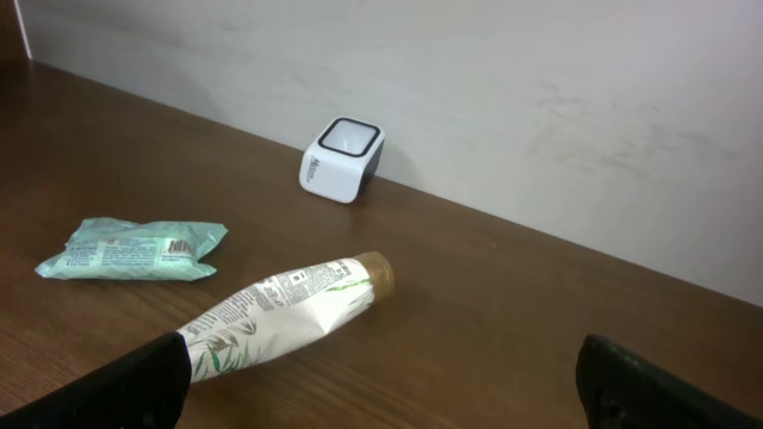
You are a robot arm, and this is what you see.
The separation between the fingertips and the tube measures 0.214 meters.
